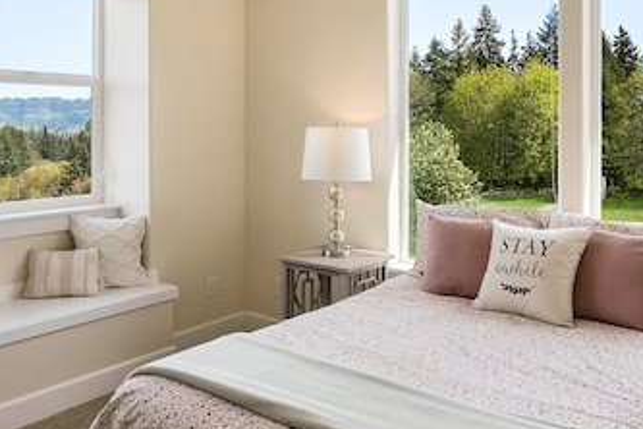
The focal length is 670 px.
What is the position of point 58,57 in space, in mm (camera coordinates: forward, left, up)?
(3637, 1493, 893)

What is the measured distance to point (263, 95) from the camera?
4173mm

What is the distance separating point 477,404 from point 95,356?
2.22 metres

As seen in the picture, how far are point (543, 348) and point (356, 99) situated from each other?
77.9 inches

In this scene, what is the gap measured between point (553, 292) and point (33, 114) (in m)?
2.76

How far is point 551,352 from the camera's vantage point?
7.13 ft

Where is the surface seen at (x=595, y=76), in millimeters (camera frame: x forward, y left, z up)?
(3104, -1269, 647)

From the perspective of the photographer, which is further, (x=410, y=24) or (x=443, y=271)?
(x=410, y=24)

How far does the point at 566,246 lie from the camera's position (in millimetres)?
2545

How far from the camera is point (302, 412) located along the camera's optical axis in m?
1.66

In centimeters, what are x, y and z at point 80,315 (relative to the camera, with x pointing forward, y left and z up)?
(323, 117, -49)

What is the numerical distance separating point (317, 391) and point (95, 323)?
1892 millimetres

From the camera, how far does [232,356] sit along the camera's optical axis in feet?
6.71

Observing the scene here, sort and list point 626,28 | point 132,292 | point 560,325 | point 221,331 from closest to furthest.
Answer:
point 560,325 → point 626,28 → point 132,292 → point 221,331

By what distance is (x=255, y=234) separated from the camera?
4.33 m

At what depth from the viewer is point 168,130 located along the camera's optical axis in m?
3.79

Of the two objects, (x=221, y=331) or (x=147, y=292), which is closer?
(x=147, y=292)

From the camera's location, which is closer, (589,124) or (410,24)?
(589,124)

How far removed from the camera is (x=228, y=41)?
412 centimetres

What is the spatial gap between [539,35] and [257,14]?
69.4 inches

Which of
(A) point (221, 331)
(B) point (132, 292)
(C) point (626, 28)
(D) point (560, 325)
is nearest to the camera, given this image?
(D) point (560, 325)

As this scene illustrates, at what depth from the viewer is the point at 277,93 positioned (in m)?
4.10

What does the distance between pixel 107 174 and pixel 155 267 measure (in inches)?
25.2
